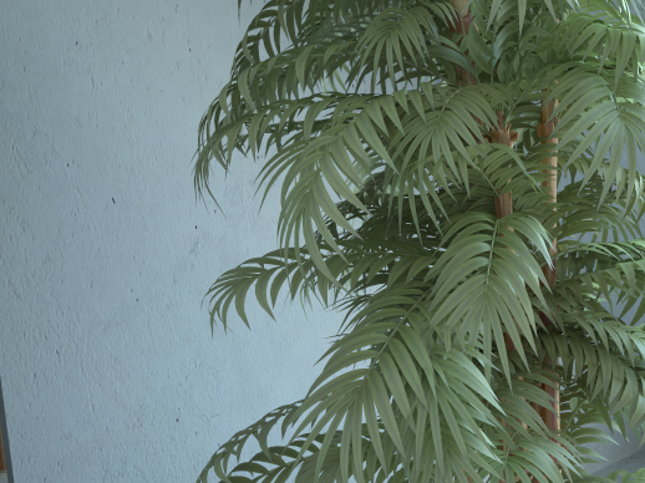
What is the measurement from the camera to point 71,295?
7.81 feet

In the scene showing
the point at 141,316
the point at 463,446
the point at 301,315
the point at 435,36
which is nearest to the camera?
the point at 463,446

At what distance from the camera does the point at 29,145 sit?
7.58 ft

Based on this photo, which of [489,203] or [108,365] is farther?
[108,365]

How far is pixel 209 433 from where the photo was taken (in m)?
2.60

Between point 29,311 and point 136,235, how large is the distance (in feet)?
0.93

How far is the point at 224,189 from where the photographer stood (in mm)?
2602

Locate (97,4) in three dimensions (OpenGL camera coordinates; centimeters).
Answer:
(-47, 50, -239)

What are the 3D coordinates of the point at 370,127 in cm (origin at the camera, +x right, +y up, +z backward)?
(6, 14, -131)

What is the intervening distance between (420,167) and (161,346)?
4.30 feet

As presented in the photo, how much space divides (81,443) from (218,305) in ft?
3.51

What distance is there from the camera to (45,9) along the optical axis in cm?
232

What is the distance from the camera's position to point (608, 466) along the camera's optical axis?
3.55 meters

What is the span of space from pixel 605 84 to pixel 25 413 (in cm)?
150

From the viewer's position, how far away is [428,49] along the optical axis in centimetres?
156

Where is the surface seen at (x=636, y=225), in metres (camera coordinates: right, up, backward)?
(0.55, 0.03, -1.91)

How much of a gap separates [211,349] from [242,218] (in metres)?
0.31

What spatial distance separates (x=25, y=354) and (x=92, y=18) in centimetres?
72

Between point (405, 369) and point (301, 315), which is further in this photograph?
point (301, 315)

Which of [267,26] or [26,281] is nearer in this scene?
[267,26]

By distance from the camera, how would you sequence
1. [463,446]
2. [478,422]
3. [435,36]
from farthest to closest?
1. [435,36]
2. [478,422]
3. [463,446]

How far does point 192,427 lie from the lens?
2.58 m

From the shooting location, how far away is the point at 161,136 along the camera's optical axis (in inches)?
98.2
